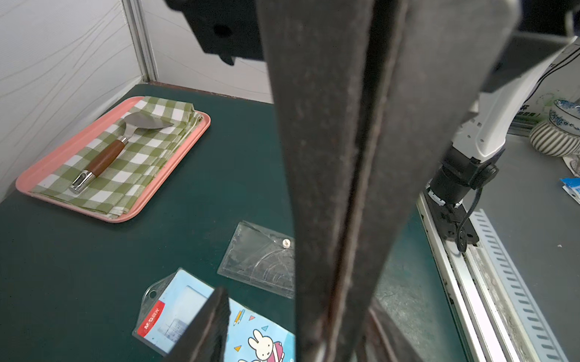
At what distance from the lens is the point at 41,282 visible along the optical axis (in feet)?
1.12

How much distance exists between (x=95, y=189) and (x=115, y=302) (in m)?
0.19

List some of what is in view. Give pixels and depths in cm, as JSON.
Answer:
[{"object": "pink tray", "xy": [24, 182], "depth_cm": 41.5}, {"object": "blue rabbit card", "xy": [245, 345], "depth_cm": 31.9}, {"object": "wooden-handled spatula", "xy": [107, 156], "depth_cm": 46.2}]

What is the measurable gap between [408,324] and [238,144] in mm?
431

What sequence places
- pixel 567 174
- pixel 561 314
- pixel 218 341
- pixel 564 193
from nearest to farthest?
1. pixel 218 341
2. pixel 561 314
3. pixel 564 193
4. pixel 567 174

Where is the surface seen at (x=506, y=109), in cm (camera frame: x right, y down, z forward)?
(30.6, -9.5, 34.8)

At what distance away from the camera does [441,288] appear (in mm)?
409

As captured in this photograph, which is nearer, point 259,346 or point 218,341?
point 218,341

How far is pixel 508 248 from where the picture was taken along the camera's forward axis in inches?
18.77

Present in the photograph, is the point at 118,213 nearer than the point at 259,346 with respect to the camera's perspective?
No

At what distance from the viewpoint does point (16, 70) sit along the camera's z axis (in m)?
0.40

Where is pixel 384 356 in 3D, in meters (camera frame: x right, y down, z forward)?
(0.023, 0.041, 0.066)

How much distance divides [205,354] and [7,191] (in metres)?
0.58

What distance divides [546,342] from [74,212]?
73.6 centimetres

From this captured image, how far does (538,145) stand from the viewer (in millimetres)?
691

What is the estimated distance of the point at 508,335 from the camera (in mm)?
379

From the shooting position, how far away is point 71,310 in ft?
1.07

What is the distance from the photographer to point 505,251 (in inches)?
18.51
